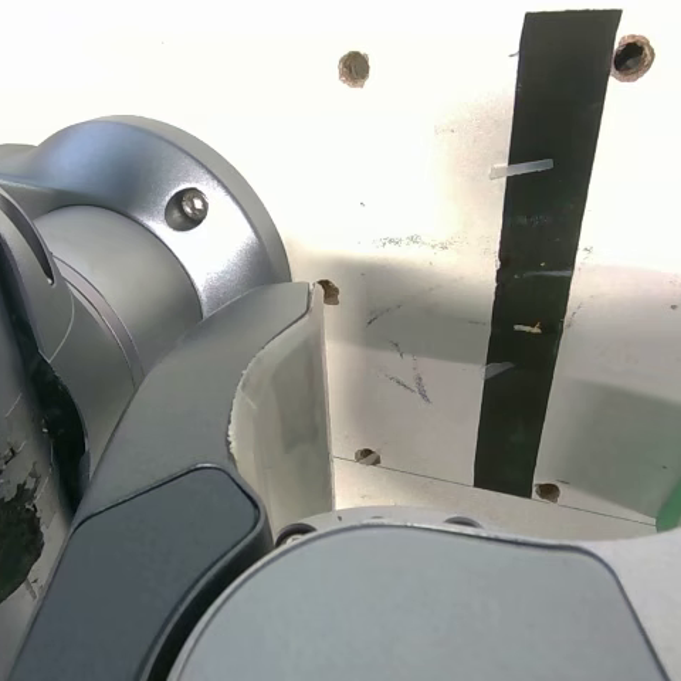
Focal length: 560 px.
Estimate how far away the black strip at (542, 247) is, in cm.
15.3
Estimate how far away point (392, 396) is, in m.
0.197
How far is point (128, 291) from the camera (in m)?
0.152
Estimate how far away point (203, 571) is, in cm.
6.2
